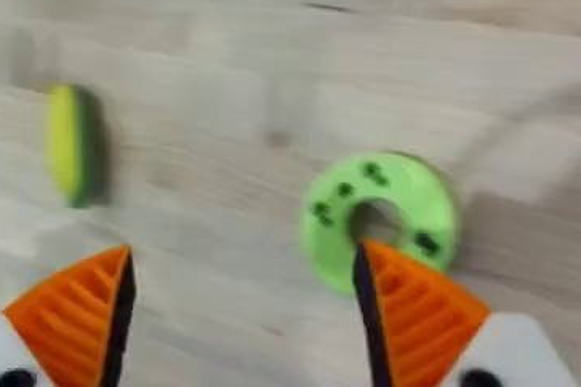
**Question:** For this photo, is the disc @ [380, 215] or the corn @ [71, 141] closer to the camera? Answer in a sentence.
**Answer:** Between the corn @ [71, 141] and the disc @ [380, 215], the nearer to the camera turns out to be the disc.

**Question:** Before I do anything, I need to know how wide the corn @ [71, 141] is. A rough figure will do. Answer in a sentence.
**Answer:** The corn @ [71, 141] is approximately 4 cm in width.

**Question:** What distance separates the disc @ [380, 215] from the corn @ [71, 141]? A rough figure will do. Answer in a sentence.
**Answer:** The actual distance between the disc @ [380, 215] and the corn @ [71, 141] is close to 22 cm.

**Question:** Please tell me how long the corn @ [71, 141] is. A rough figure will do. Answer in a sentence.
**Answer:** The estimated length of the corn @ [71, 141] is 9 cm.

